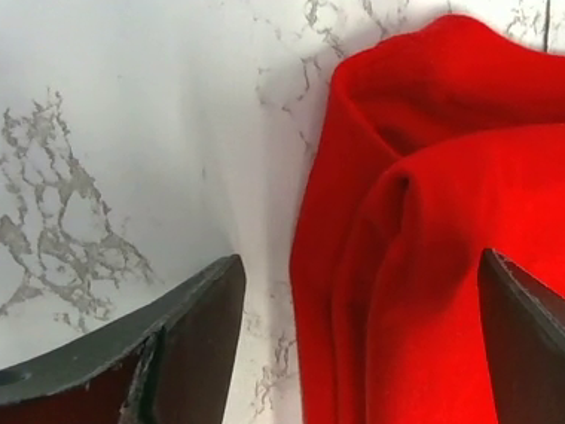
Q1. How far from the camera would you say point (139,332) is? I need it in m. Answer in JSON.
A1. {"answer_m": 0.098}

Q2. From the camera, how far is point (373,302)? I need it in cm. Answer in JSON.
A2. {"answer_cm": 15.1}

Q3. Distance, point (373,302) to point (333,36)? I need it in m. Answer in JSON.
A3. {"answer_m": 0.070}

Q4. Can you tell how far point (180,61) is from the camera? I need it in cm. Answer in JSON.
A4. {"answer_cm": 13.6}

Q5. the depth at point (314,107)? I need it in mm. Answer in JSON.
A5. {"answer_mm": 154}

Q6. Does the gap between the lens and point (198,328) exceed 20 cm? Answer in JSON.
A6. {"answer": false}

